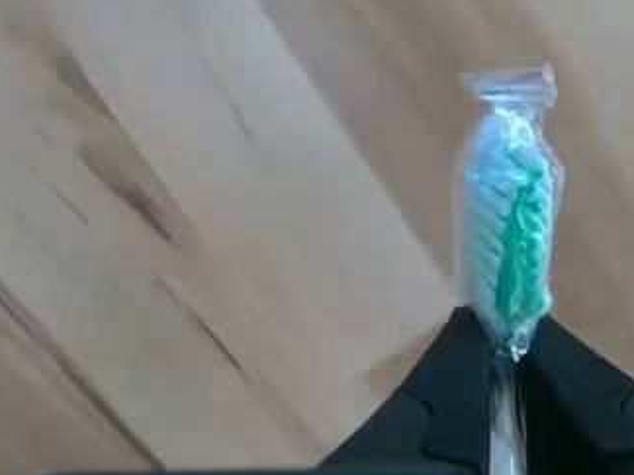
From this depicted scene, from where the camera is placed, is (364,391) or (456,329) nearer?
(456,329)

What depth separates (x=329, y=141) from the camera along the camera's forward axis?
15.3 centimetres

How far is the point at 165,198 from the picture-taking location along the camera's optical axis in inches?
6.33

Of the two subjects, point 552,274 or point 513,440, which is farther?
point 552,274

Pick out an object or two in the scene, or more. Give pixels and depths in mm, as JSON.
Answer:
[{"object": "wrapped green toothbrush", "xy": [507, 233], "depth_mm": 93}]

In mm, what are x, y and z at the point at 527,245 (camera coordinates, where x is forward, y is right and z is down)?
(92, 32, 1)

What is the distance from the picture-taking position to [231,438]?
16.8cm

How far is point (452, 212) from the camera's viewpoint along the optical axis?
151 mm

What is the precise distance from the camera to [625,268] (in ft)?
0.48

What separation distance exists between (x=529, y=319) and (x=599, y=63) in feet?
0.27

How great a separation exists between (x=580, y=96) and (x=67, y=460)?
15.6 centimetres

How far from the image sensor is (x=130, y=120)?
0.16m

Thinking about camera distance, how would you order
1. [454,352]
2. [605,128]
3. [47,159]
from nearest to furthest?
[454,352] → [605,128] → [47,159]

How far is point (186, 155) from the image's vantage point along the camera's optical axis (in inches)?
6.23

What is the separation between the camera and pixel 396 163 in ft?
0.50

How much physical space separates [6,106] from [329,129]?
0.245 feet

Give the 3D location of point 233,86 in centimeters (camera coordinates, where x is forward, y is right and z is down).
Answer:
(15.4, -1.9, -3.5)

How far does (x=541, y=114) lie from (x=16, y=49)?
0.402ft
